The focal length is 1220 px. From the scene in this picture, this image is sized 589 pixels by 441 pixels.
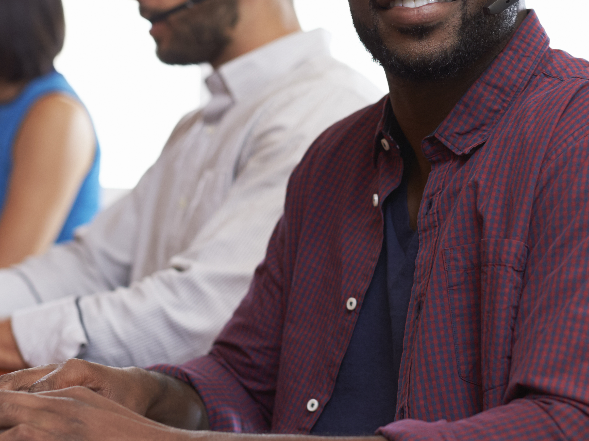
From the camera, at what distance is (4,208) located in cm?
287

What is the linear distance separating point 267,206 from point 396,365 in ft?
2.07

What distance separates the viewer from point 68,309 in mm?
1881

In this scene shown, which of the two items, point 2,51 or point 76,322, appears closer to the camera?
point 76,322

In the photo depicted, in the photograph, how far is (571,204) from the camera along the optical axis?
115 cm

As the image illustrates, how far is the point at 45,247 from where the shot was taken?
2816 millimetres

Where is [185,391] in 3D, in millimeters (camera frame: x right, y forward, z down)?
(-127, 1443, 199)

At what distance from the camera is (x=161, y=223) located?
7.49ft

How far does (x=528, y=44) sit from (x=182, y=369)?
22.2 inches

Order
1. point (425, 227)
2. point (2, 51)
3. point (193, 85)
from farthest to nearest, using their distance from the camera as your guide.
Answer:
point (193, 85), point (2, 51), point (425, 227)

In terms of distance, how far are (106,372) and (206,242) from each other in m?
0.60

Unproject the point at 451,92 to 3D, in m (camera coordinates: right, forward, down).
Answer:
(0.19, 1.43, -0.15)

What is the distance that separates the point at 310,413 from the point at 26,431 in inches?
16.7

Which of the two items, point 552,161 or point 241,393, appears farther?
point 241,393

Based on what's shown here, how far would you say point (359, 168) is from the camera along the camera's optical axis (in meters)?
1.49

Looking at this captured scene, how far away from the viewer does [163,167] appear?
2347 mm

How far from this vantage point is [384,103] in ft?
4.93

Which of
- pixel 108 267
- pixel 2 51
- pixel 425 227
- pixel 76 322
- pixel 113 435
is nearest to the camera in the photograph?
pixel 113 435

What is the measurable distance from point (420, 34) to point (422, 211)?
228mm

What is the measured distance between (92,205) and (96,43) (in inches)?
42.0

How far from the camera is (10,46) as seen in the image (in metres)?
3.07

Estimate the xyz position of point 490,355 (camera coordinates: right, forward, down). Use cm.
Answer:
(19, 118, 13)
